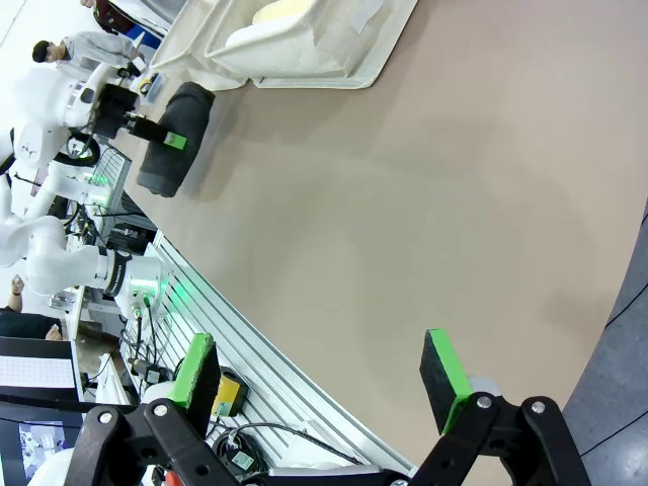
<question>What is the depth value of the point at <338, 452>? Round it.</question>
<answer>48 cm</answer>
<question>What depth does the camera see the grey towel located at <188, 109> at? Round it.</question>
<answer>59 cm</answer>
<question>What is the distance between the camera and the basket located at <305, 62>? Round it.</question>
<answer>39 cm</answer>
